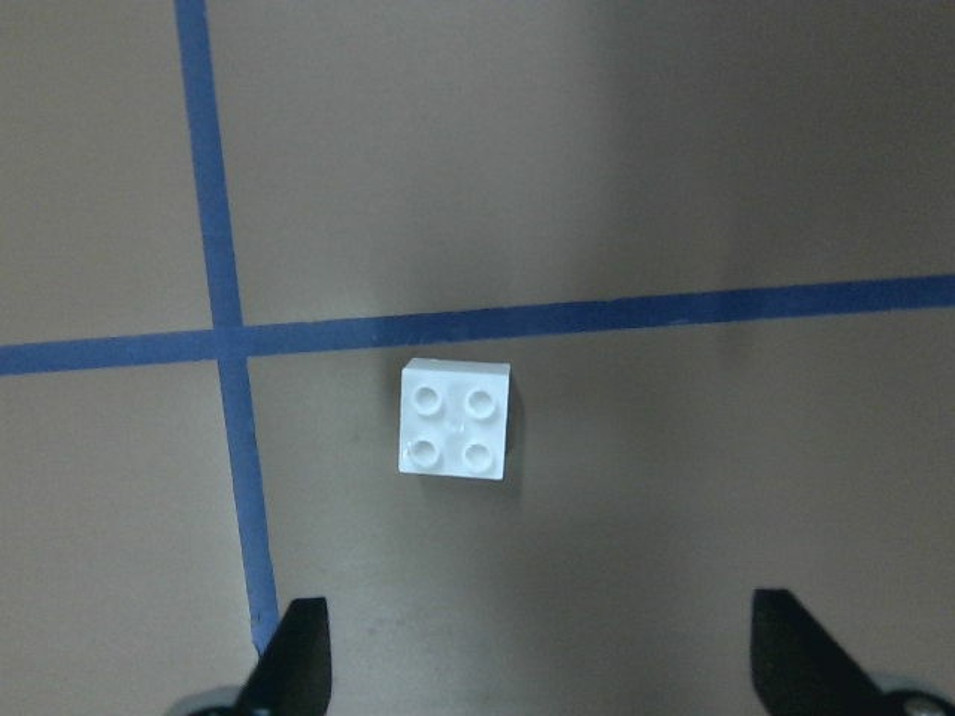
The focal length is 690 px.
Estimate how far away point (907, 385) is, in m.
0.217
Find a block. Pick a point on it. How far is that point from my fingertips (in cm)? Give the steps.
Where the fingertips would meet: at (535, 608), depth ≈ 16.0 cm
Block: at (452, 433), depth ≈ 20.5 cm
Forward = object depth - fingertip depth = 20.5 - 16.0 = 4.5 cm
Right of the fingertips ≈ -2.1 cm
Down from the fingertips ≈ -3.6 cm
Straight-line distance = √(forward² + right² + down²) = √(4.5² + (-2.1)² + (-3.6)²) = 6.1 cm
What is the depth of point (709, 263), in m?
0.215
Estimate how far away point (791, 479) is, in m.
0.223
